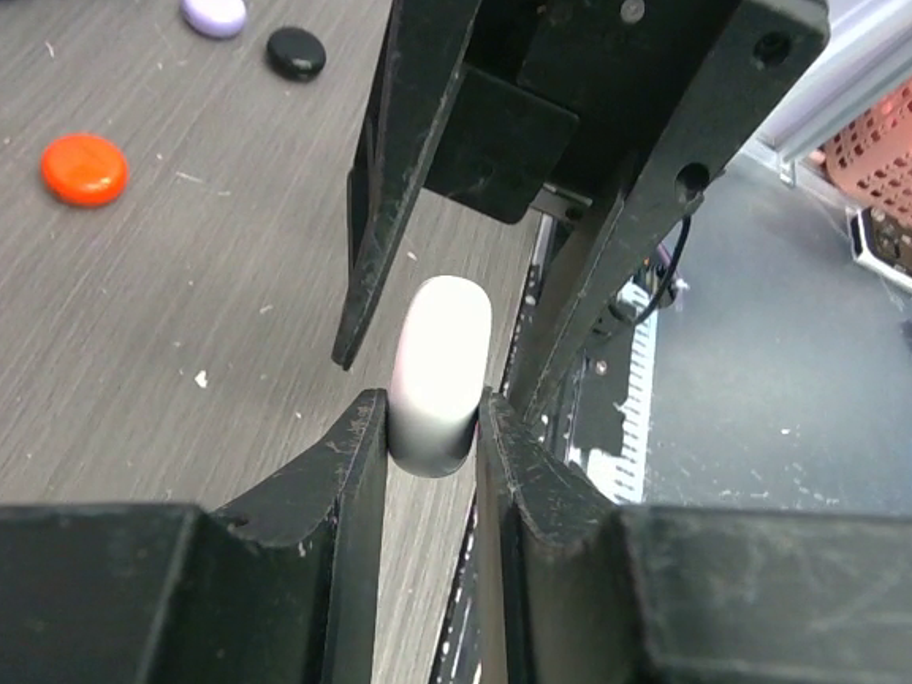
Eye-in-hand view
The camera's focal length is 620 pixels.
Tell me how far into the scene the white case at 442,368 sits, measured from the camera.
about 0.130 m
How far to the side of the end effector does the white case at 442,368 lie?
0.004 m right
